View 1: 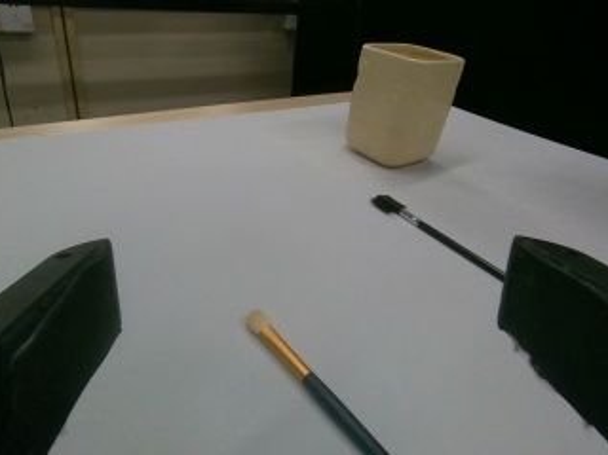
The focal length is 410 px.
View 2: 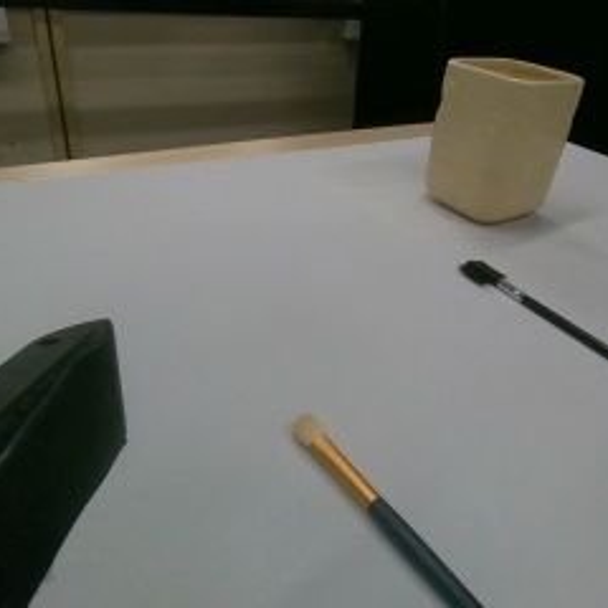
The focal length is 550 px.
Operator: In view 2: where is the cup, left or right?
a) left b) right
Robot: b
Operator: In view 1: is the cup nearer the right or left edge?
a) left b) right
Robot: b
